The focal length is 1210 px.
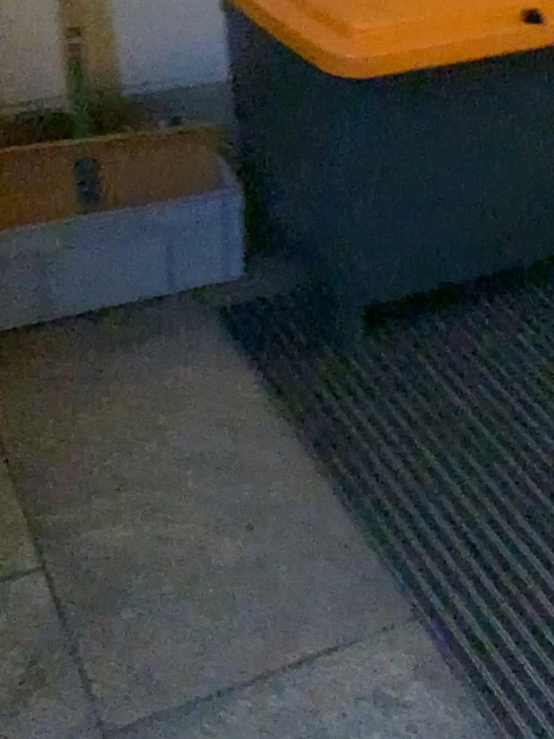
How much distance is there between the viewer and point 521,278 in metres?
2.57

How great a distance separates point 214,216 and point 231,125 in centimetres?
24

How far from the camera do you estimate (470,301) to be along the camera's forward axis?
2.54 m

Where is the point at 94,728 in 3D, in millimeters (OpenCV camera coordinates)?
(-245, 483, 1729)

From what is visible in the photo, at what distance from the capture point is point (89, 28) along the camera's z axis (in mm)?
2382

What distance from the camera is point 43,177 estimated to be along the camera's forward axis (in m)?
2.43

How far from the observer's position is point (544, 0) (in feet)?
6.80

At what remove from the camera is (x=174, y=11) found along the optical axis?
2.62m

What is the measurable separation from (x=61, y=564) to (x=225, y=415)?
1.45 feet

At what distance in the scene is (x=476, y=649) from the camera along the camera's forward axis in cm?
183

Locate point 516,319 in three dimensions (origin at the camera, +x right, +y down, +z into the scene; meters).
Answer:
(0.50, -0.10, 2.51)

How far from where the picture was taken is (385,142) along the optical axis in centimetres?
209

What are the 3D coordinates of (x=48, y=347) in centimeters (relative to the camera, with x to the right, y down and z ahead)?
(-45, -5, 242)

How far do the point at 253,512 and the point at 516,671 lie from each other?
1.67 feet

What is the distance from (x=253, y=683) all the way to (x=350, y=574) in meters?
0.25

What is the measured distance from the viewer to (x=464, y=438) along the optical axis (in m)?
2.22
